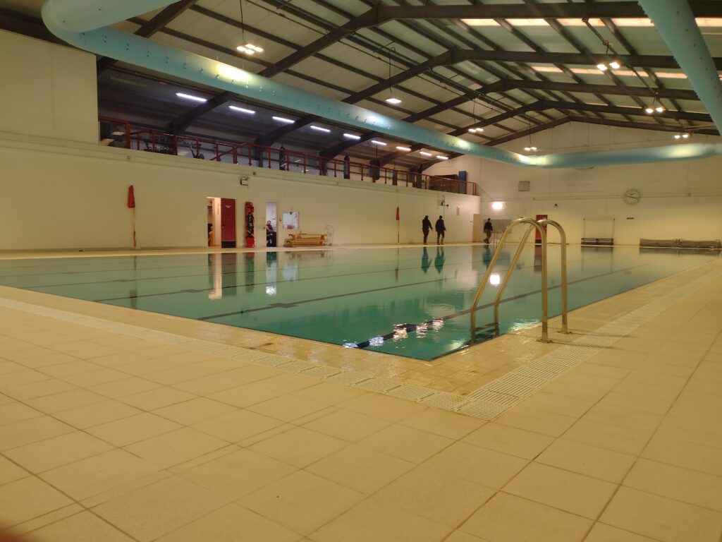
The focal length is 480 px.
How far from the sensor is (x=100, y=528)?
1.57m

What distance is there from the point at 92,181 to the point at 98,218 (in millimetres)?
1235

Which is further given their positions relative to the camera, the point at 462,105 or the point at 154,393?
the point at 462,105

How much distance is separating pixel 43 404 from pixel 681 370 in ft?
14.0

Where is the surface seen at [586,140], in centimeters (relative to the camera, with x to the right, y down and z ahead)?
(1384, -797, 2927)

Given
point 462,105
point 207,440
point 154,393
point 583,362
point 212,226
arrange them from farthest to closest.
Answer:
point 462,105 > point 212,226 > point 583,362 > point 154,393 > point 207,440

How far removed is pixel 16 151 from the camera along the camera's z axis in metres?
14.1

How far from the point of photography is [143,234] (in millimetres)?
17266

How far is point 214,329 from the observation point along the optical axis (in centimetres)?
487

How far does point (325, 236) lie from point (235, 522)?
2224cm

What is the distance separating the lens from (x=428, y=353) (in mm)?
4180

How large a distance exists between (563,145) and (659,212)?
22.5ft

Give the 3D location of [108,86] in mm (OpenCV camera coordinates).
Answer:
(-10007, -7299, 18922)

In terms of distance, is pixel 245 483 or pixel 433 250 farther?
pixel 433 250

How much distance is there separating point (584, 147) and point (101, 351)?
102ft

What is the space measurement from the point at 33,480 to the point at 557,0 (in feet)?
48.2

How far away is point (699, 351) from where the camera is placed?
4.15 metres

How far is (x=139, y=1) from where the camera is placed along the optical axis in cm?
743

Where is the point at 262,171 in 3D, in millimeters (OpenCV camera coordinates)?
(-4251, -4312, 20656)

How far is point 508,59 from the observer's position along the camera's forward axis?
658 inches

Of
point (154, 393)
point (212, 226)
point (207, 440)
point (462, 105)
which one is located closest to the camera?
point (207, 440)

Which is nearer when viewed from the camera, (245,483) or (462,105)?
(245,483)

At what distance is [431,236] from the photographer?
3059 cm
